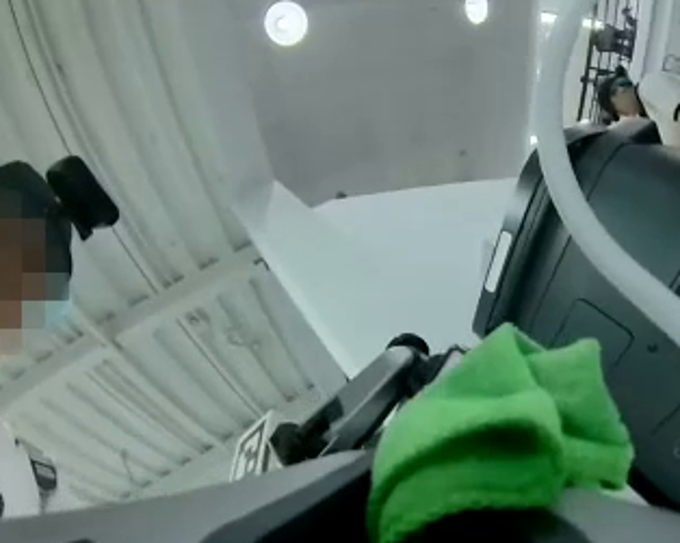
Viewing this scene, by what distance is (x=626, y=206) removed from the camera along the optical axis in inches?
14.81

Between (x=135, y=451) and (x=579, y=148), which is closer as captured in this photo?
(x=579, y=148)

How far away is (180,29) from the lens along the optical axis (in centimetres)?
115.2

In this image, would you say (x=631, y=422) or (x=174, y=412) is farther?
(x=174, y=412)

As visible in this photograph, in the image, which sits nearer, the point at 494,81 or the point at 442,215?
the point at 442,215

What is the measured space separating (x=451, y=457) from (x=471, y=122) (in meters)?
6.119

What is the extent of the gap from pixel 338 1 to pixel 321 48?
2.064 ft

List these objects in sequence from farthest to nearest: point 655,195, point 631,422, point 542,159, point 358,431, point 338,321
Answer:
point 338,321, point 631,422, point 655,195, point 358,431, point 542,159

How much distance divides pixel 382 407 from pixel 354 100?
185.27 inches

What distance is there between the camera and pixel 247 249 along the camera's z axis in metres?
1.992

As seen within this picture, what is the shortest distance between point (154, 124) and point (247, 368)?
1.798 metres

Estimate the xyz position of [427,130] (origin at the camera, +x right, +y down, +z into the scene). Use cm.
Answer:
(134.2, -229.8, 494.2)

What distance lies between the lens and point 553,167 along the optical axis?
135 millimetres

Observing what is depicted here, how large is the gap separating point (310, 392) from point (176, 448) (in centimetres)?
129.2

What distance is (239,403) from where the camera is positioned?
2651 millimetres

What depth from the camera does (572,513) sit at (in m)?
0.049

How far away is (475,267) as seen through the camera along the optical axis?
6.785ft

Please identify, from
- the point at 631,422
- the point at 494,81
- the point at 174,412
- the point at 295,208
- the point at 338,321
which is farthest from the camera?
the point at 494,81

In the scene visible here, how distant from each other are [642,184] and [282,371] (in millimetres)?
2709

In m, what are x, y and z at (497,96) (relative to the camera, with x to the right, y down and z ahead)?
(2.586, -3.118, 4.891)

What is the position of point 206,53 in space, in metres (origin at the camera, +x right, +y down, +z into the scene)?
(-0.581, -0.903, 1.233)

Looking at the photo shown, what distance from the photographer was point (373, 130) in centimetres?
460.1

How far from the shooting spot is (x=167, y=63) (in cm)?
134.0
